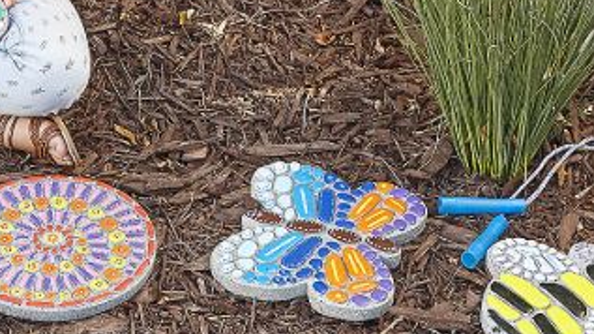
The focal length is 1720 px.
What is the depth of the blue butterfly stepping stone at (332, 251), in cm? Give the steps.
Edges: (212, 249), (395, 291)
Physical span ~ 30.8 cm
Apparent span = sqrt((395 - 212)**2 + (291 - 249)**2) = 188 px
Distance = focal length * physical span / apparent span = 1720 * 30.8 / 188 = 281.8 cm
